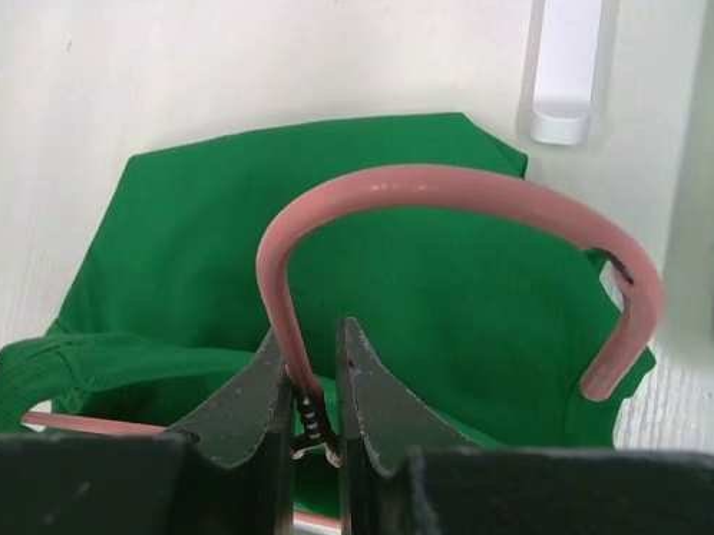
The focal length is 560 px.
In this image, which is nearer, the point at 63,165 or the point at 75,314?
the point at 75,314

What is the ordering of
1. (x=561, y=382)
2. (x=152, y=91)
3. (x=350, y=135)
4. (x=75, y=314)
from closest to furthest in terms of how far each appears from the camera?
(x=561, y=382), (x=350, y=135), (x=75, y=314), (x=152, y=91)

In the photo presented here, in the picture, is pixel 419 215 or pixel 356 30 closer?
pixel 419 215

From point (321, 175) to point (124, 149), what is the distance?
14.7 centimetres

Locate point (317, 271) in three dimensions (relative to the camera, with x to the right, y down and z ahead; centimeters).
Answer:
(-2.1, 0.2, 30.0)

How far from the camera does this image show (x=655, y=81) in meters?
0.301

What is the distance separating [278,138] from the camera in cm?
31.9

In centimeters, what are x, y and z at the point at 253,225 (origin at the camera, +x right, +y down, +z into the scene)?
(-5.8, -2.3, 31.1)

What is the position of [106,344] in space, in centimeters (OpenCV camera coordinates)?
(-10.1, 3.1, 22.4)

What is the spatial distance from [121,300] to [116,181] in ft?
0.270

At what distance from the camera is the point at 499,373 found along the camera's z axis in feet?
0.938

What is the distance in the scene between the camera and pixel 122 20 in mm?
368

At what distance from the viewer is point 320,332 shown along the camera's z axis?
11.69 inches

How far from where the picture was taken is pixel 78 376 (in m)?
0.197

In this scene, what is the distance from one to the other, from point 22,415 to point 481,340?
0.665 ft

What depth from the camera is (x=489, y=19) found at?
0.320 m

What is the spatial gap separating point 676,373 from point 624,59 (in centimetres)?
16.8

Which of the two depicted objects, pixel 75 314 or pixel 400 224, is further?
pixel 75 314

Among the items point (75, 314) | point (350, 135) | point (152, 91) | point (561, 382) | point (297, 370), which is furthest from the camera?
point (152, 91)

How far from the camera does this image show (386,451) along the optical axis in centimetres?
7.0

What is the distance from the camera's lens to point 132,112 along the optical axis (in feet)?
1.187

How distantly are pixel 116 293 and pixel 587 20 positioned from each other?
30.6cm

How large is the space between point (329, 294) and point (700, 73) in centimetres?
22.8
